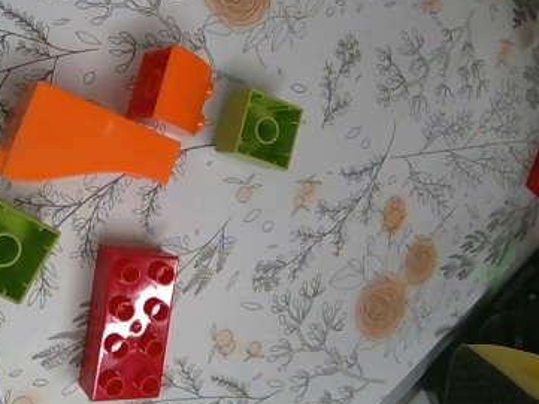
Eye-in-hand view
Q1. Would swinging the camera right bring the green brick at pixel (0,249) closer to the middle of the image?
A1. no

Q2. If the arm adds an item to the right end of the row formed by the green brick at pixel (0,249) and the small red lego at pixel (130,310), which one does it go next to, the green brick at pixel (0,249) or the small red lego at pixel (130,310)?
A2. the small red lego

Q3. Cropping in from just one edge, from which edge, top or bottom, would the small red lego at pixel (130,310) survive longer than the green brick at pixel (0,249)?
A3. top

